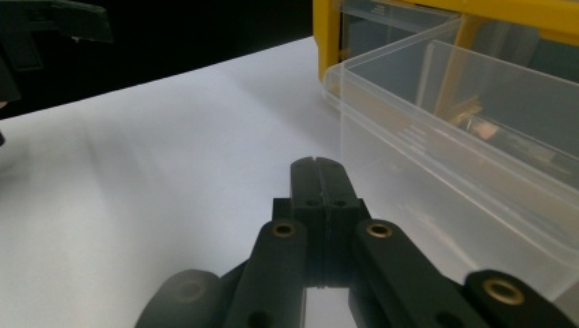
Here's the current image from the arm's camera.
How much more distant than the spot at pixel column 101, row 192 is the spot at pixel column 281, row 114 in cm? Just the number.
7

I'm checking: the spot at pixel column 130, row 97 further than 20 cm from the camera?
Yep.

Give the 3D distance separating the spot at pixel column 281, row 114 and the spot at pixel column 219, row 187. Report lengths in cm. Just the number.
11

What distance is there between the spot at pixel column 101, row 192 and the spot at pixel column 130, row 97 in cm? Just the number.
16

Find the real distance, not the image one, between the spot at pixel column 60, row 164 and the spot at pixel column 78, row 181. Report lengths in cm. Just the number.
4

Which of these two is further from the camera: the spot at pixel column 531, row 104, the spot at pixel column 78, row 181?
spot at pixel column 78, row 181

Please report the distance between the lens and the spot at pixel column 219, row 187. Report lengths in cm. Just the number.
23

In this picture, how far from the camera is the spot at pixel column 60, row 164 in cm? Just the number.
26

